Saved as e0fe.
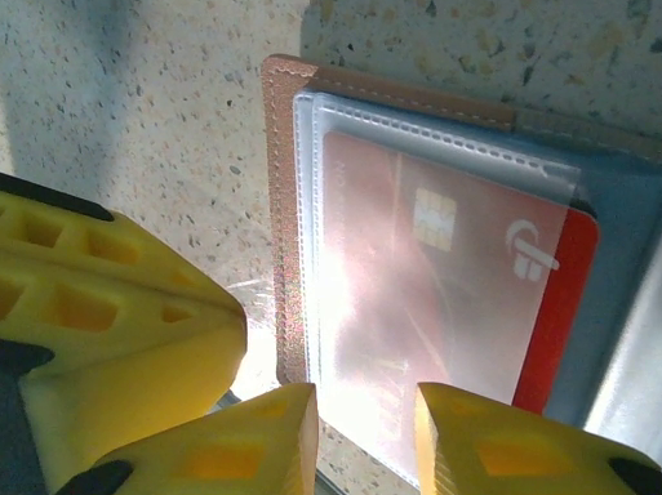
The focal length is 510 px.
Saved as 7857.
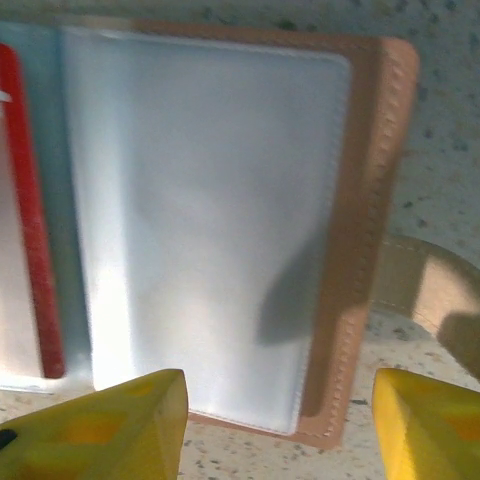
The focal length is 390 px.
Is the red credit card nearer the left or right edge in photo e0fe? right
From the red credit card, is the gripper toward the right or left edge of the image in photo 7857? right
